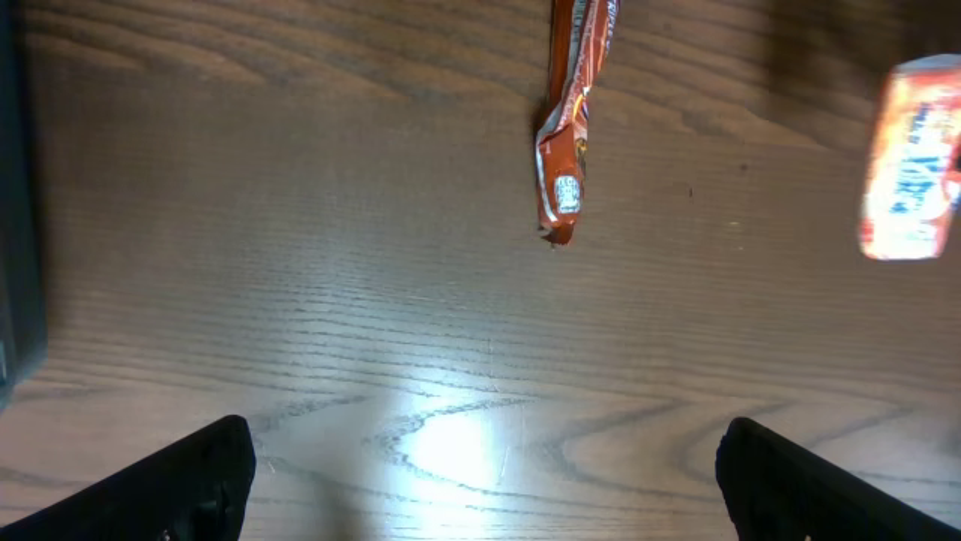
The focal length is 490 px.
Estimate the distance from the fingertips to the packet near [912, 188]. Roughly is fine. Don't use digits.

twenty-one centimetres

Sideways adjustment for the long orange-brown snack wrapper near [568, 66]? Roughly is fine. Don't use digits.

right by four centimetres

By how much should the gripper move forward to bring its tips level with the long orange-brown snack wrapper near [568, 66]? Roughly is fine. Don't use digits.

twenty-one centimetres

